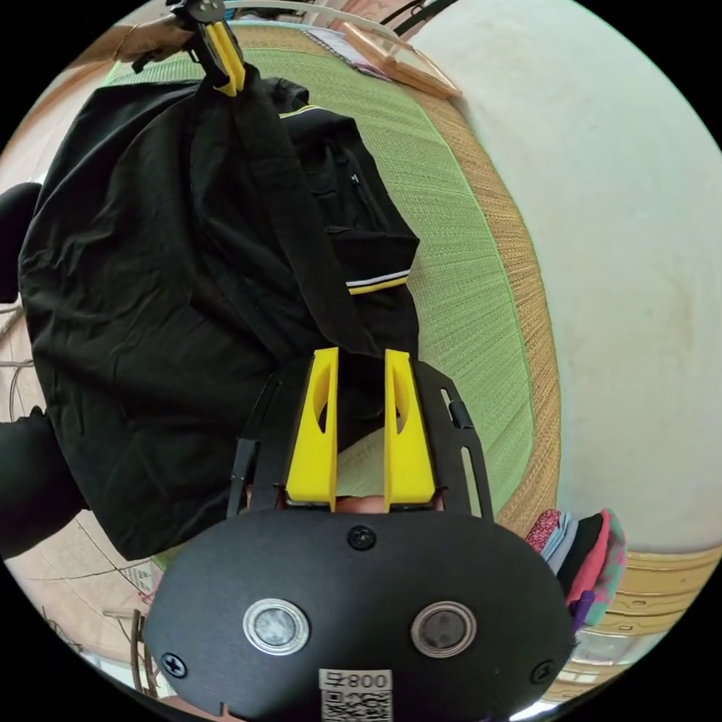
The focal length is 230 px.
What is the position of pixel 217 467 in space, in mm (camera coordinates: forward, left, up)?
(168, 125, -93)

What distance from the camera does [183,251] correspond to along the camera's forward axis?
0.159 meters

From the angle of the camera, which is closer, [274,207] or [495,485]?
[274,207]

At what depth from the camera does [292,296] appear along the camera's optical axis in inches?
8.20

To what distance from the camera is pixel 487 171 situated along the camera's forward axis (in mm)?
491

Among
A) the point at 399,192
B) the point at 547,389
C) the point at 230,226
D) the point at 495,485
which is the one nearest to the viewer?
the point at 230,226

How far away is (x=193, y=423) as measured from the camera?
0.526ft

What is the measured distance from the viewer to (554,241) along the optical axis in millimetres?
515

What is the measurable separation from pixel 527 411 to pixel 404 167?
616mm

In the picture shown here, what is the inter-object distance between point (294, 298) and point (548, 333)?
0.778 meters

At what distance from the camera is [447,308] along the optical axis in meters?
0.353

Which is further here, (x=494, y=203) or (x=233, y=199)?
(x=494, y=203)

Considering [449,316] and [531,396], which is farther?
[531,396]

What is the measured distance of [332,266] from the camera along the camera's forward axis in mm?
233

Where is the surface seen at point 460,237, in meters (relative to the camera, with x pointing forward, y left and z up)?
(0.384, -0.190, 0.236)

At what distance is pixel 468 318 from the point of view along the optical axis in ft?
1.247

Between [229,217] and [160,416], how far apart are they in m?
0.187

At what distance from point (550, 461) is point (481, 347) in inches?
25.87

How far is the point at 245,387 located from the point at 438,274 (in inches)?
12.64

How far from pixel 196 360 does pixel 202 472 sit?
0.097 meters

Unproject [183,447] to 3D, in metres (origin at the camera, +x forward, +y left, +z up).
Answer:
(0.154, 0.150, -0.072)

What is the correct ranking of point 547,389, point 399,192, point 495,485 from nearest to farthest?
point 399,192 < point 495,485 < point 547,389

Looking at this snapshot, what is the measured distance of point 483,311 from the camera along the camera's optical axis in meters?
0.405
